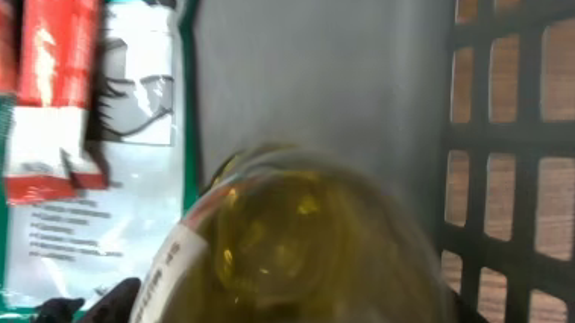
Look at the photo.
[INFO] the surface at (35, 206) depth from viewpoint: 17 centimeters
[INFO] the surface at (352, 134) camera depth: 19 centimeters
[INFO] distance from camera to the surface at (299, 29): 19 centimeters
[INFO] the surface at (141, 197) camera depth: 17 centimeters
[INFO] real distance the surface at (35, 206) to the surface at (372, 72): 13 centimeters
